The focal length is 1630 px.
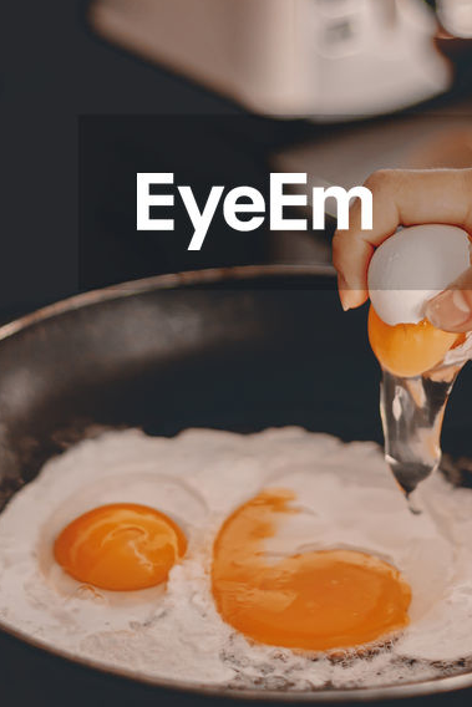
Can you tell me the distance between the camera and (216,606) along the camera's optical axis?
0.67m

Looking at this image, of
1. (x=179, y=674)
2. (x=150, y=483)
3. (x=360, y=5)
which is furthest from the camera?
(x=360, y=5)

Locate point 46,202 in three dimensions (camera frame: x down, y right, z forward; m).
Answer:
(-0.09, -0.12, 1.01)

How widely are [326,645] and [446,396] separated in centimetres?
13

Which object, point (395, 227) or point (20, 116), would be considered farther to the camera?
point (20, 116)

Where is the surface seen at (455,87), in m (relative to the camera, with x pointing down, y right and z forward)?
(-0.18, 0.15, 1.09)

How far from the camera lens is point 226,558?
69 cm

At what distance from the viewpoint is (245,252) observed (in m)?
0.96

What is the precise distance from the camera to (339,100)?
1036 millimetres

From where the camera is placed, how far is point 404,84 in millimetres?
1062

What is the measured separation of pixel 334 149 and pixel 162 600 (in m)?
0.44

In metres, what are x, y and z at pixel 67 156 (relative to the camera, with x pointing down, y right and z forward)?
(-0.13, -0.11, 1.05)

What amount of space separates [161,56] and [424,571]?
0.50 m

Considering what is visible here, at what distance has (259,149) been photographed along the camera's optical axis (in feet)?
3.38

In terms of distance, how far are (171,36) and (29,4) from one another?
10 centimetres

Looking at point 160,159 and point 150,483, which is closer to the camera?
point 150,483

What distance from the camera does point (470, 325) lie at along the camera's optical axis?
0.66 meters

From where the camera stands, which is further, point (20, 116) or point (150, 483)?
point (20, 116)

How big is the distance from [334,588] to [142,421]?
0.56 feet

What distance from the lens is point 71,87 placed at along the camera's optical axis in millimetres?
1097

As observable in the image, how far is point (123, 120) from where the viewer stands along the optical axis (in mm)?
1084

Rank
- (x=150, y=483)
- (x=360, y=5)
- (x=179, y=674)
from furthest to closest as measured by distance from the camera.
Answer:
(x=360, y=5), (x=150, y=483), (x=179, y=674)

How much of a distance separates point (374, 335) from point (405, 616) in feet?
0.40
